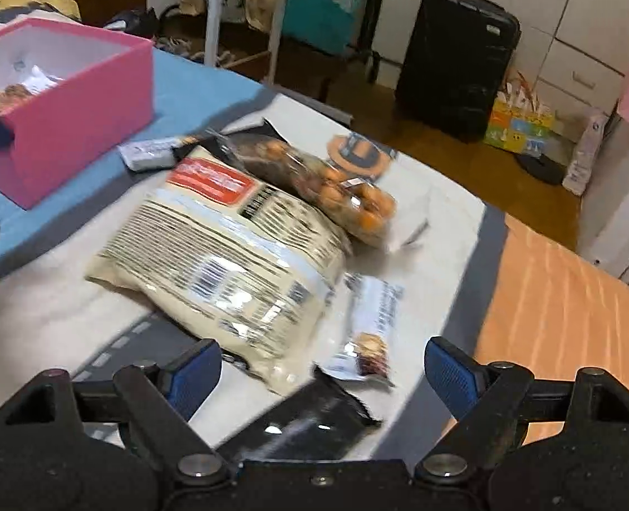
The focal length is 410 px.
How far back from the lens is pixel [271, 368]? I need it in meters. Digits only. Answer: 0.261
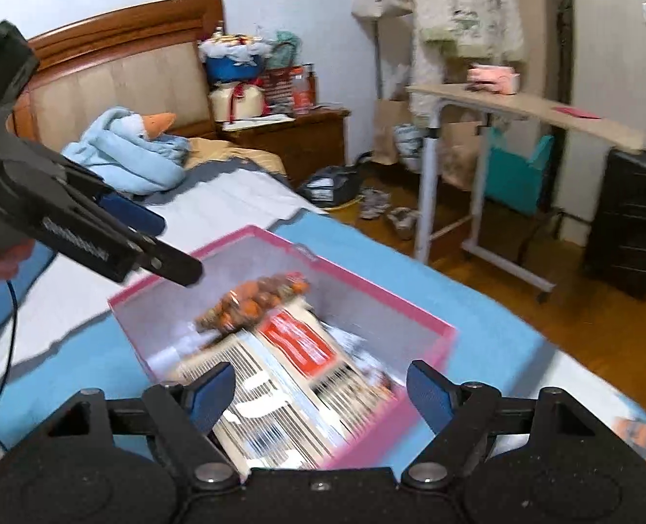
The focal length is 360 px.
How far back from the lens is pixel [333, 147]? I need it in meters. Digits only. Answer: 1.329
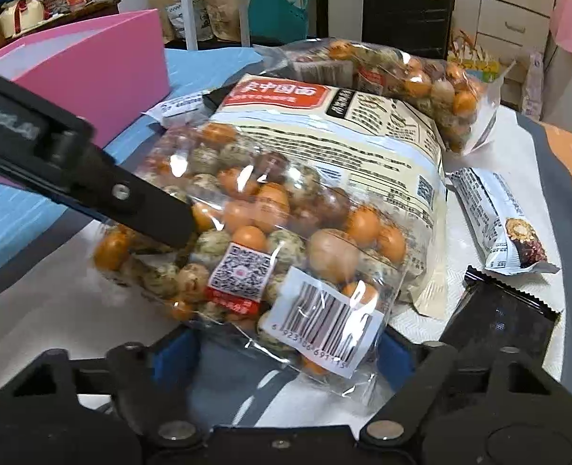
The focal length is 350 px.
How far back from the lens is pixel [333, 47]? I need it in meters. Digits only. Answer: 0.219
